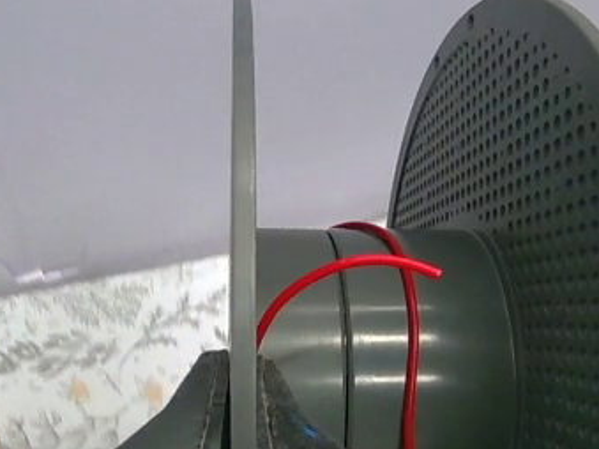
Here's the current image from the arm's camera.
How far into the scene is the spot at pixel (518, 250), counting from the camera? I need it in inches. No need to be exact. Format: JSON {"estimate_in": 6}
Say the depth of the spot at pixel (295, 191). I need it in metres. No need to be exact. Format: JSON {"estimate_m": 0.58}
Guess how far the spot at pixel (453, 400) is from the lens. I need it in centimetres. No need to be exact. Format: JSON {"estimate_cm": 16}
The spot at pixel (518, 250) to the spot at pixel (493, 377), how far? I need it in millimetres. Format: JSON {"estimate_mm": 30}
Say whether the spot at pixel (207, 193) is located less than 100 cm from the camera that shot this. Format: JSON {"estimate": true}
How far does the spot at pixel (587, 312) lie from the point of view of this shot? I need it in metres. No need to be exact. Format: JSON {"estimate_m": 0.13}
